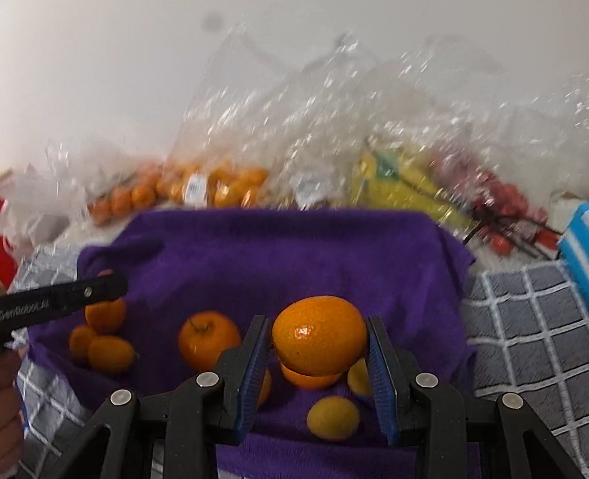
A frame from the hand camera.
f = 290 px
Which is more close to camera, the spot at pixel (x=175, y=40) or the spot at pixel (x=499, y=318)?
The spot at pixel (x=499, y=318)
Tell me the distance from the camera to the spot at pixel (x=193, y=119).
35.5 centimeters
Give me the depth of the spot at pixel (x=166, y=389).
17.9 centimeters
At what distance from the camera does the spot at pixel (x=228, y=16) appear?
31.1 centimeters
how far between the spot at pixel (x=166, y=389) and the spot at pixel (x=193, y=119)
32.2 centimeters
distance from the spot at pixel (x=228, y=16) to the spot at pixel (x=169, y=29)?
9.9 centimeters
